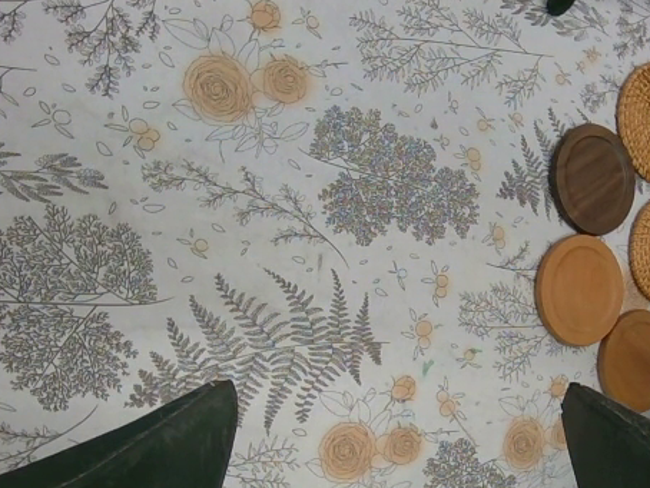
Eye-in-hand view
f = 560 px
Operator: Relative to the wood coaster at x=580, y=279, is the camera's pointing error a rightward one?
a. yes b. no
Robot: b
Operator: If I pad the canvas so the wood coaster at x=580, y=279 ends up centred, which side needs the extra padding, right or left?
a. right b. left
Robot: a
